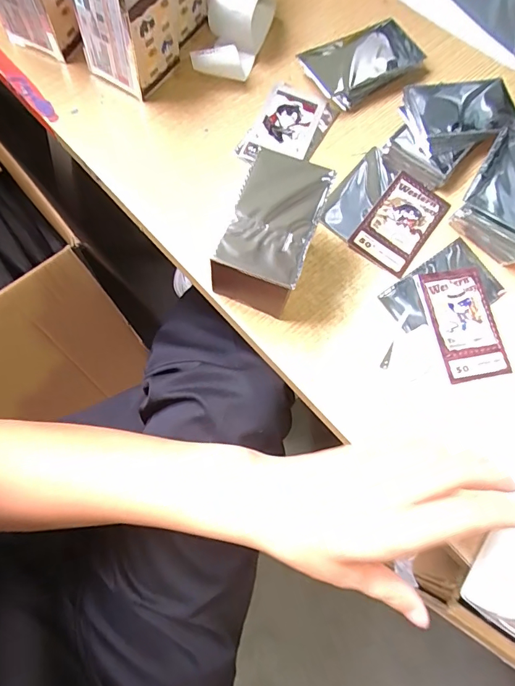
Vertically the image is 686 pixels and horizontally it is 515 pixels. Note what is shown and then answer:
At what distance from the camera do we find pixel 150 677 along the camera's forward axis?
0.379m

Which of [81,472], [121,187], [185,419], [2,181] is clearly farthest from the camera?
[2,181]

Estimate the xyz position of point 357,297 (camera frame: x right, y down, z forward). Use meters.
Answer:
(0.099, -0.046, 0.420)

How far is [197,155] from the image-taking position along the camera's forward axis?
1.705 ft

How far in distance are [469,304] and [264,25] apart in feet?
1.325

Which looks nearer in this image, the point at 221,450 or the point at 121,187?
the point at 221,450

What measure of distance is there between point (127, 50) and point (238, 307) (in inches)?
11.10

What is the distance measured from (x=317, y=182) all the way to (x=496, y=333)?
0.229 metres

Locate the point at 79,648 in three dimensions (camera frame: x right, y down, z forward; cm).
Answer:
(-16.4, 28.2, 39.1)

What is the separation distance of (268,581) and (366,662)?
0.903ft

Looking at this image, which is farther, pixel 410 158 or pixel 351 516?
pixel 410 158

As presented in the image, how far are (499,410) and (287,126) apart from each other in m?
0.371

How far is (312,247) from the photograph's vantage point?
16.91 inches

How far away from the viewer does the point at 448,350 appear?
0.407 m

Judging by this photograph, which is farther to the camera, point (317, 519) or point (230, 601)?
point (230, 601)

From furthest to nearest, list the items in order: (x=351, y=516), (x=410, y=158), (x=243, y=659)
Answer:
(x=243, y=659) > (x=410, y=158) > (x=351, y=516)

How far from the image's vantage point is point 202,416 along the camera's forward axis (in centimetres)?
37.8

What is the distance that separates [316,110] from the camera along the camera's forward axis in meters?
0.485

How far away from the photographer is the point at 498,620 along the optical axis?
1.054 feet

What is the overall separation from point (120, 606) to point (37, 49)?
0.607 meters

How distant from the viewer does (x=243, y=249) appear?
34.8 cm

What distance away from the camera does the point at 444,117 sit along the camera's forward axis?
0.460 meters

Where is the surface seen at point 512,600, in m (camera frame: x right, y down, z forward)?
(0.189, 0.192, 0.316)
